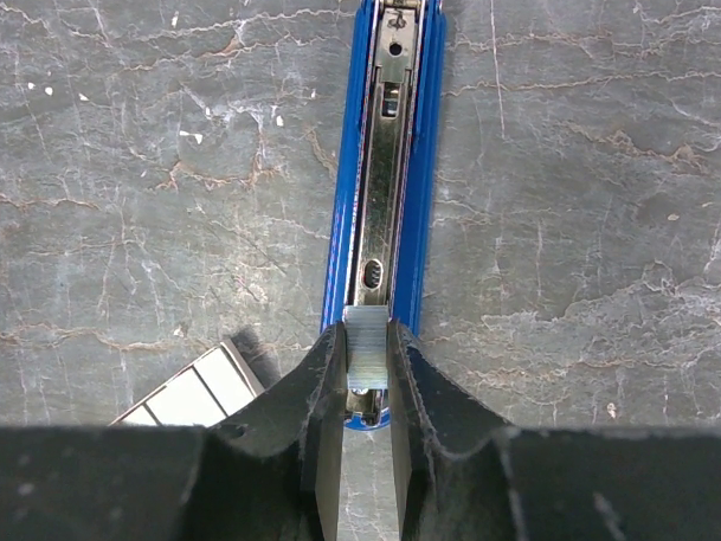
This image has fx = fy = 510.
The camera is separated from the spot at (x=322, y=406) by 0.087 m.
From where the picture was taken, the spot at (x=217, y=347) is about 0.189 m away.
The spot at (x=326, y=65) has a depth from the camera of 0.186 m.
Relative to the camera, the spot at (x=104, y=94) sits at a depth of 0.195 m.
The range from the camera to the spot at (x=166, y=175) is 0.196 m.
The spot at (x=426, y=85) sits 0.174 m from the camera.
